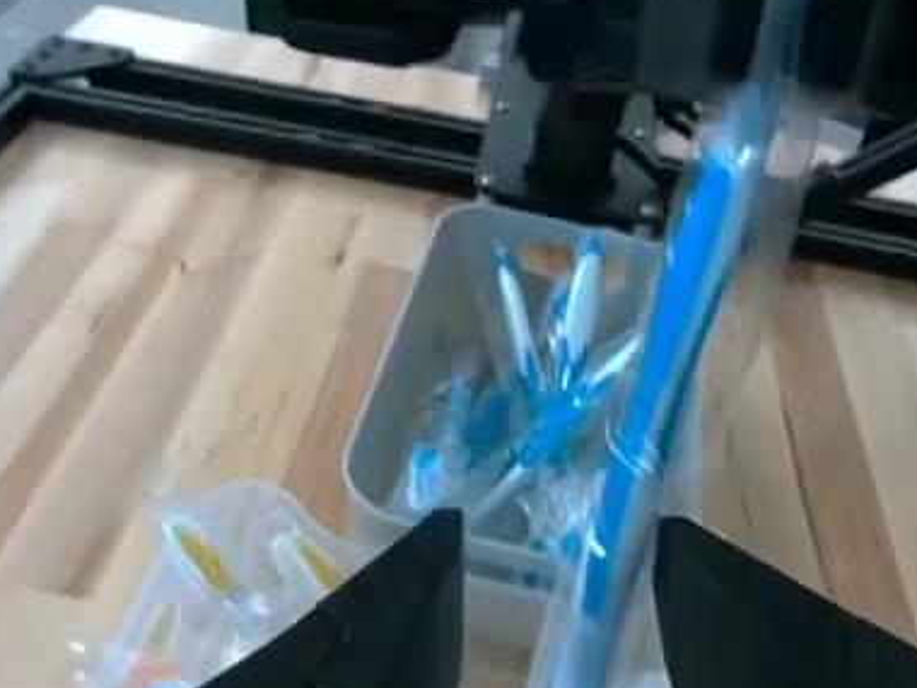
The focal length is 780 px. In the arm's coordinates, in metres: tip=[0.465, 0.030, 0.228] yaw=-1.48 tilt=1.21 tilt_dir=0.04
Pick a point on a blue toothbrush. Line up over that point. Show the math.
Blue toothbrush: pixel (647, 445)
Going straight down, the gripper lands at: (567, 563)
Offset right in the image ≈ 0.008 m
Offset up in the image ≈ 0.006 m
Image right, in the arm's axes = (cos(yaw), sin(yaw)) = (cos(-1.48), sin(-1.48)) = (0.091, -0.996)
Image up, in the arm's axes = (-sin(yaw), cos(yaw)) = (0.996, 0.091)
Move = offset right × image right + offset up × image up = 0.008 × (0.091, -0.996) + 0.006 × (0.996, 0.091) = (0.007, -0.007) m
New position = tip + move = (0.465, 0.030) + (0.007, -0.007) = (0.472, 0.023) m
Length of the move = √(0.007² + (-0.007)²) = 0.010 m
Lined up before the move (within 0.02 m)? 0.010 < 0.02, so yes
